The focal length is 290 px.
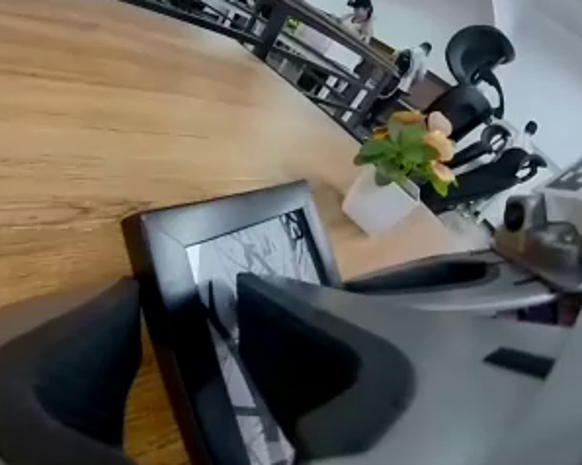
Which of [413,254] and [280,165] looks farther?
[413,254]

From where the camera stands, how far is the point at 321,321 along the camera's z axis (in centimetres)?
7.8

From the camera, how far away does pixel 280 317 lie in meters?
0.089

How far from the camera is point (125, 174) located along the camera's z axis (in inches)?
7.37

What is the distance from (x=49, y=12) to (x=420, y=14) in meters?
5.420

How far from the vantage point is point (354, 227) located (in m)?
0.355

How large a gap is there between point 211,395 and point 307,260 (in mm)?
71

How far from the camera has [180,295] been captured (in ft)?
0.329

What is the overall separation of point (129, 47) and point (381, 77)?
6.731 feet

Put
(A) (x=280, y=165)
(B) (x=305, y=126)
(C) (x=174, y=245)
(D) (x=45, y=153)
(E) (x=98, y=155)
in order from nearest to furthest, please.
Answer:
(C) (x=174, y=245)
(D) (x=45, y=153)
(E) (x=98, y=155)
(A) (x=280, y=165)
(B) (x=305, y=126)

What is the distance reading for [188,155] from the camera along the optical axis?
25.0 cm

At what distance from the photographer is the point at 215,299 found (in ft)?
0.364

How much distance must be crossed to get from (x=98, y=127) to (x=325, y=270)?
0.659ft

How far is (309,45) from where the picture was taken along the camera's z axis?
2.389 meters

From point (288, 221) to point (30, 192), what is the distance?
0.147 meters

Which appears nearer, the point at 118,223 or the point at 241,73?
the point at 118,223

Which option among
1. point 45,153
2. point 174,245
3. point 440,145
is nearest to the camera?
point 174,245

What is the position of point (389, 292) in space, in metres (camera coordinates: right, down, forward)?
(0.060, 0.037, 0.195)

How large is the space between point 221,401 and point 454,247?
53.1cm

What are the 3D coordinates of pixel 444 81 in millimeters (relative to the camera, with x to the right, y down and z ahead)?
(2544, -2140, 4291)

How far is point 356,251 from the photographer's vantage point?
1.061 feet

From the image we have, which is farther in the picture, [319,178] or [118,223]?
[319,178]

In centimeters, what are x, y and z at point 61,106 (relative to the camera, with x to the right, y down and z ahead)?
(-18.6, -9.6, 17.7)
